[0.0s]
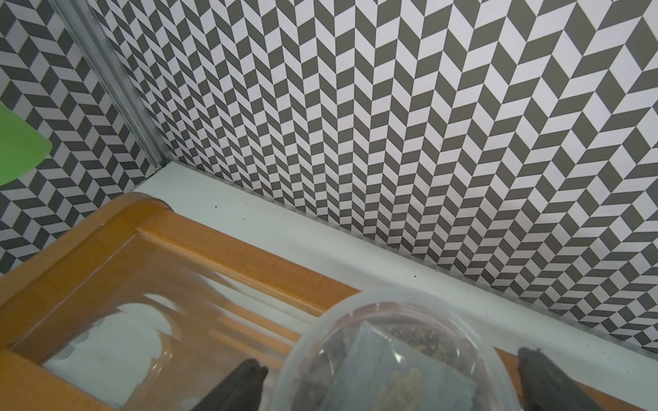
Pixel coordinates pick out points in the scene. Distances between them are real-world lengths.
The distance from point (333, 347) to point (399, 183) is 348 mm.
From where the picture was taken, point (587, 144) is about 262 mm away.
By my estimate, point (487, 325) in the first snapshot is 415 mm from the camera.
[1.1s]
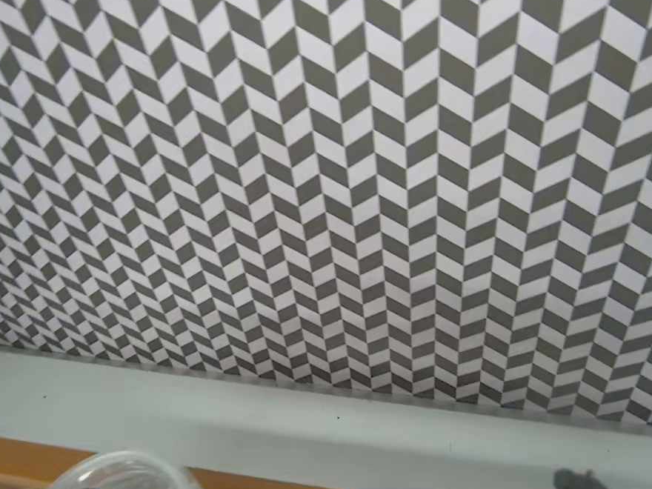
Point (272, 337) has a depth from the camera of 571 mm.
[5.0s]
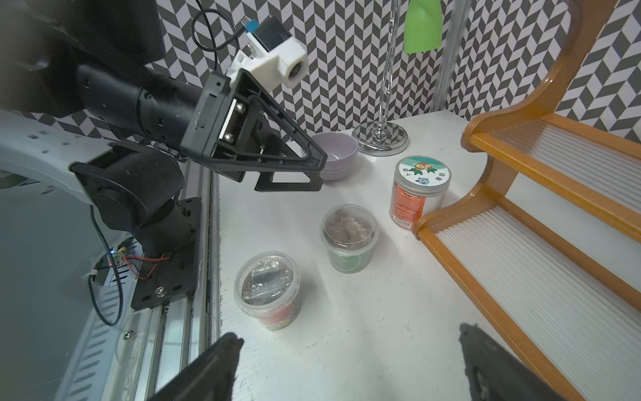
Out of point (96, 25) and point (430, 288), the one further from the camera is point (430, 288).
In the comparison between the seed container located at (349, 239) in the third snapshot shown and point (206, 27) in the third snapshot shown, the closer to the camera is the seed container located at (349, 239) in the third snapshot shown.
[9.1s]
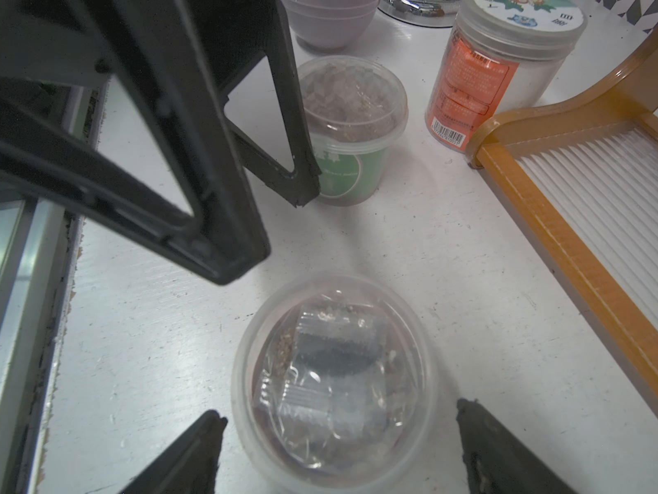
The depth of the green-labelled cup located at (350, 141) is 161 mm.
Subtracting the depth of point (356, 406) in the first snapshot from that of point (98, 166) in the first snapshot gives 504 mm.
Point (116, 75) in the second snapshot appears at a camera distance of 383 mm.
